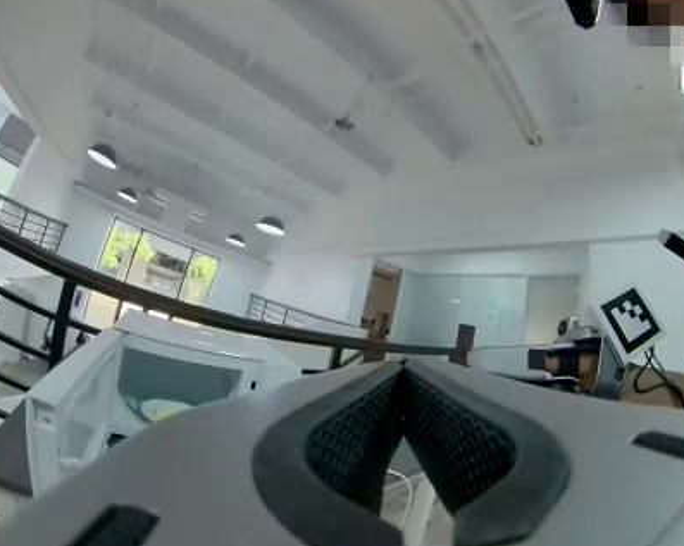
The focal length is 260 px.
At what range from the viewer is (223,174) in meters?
5.46

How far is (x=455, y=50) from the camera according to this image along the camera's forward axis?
69.46 inches

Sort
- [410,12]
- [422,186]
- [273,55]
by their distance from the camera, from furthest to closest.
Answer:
[422,186] → [273,55] → [410,12]

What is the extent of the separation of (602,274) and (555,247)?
1.883 ft

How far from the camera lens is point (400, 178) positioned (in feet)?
13.49

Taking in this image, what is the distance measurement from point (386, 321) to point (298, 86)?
369.9cm

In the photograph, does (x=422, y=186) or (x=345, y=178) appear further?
(x=345, y=178)

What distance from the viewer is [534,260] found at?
3.36 metres

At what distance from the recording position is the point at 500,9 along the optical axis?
112.5 cm

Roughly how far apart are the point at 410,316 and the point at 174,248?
6410 millimetres

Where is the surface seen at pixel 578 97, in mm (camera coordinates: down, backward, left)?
(-1703, -1517, -2276)

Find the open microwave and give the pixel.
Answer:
(114, 391)

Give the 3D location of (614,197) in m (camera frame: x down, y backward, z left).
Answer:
(-0.653, -1.602, -2.627)

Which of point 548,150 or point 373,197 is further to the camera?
point 373,197

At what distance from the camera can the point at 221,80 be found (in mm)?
3268

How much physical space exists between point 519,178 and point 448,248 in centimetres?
125.5

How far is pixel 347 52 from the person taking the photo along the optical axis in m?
2.14

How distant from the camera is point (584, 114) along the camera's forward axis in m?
1.64
